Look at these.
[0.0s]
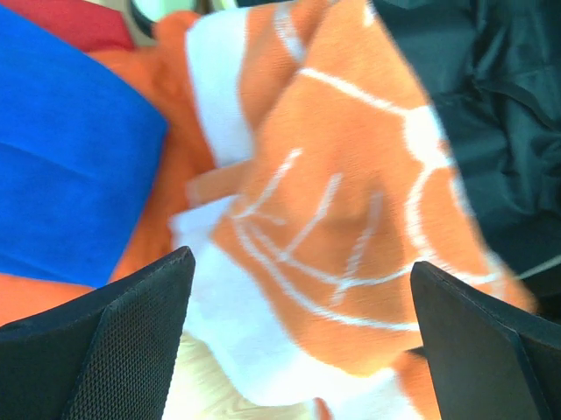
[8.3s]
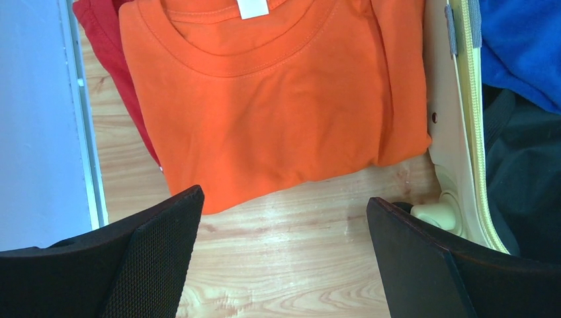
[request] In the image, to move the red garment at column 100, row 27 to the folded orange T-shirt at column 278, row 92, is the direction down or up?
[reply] down
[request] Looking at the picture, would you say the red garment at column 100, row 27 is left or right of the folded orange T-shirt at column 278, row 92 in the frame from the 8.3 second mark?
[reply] left
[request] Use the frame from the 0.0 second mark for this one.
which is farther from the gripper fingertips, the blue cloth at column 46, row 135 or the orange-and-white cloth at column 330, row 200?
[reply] blue cloth
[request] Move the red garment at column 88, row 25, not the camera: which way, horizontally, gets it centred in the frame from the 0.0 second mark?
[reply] right
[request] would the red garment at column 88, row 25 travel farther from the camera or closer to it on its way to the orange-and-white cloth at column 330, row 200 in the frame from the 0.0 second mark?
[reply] closer
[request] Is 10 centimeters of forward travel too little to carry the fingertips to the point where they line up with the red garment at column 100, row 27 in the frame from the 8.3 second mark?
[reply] Yes.
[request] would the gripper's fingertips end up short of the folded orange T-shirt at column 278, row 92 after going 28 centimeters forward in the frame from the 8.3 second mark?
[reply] No.
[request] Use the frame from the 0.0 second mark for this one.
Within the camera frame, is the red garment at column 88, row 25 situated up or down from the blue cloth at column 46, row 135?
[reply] up
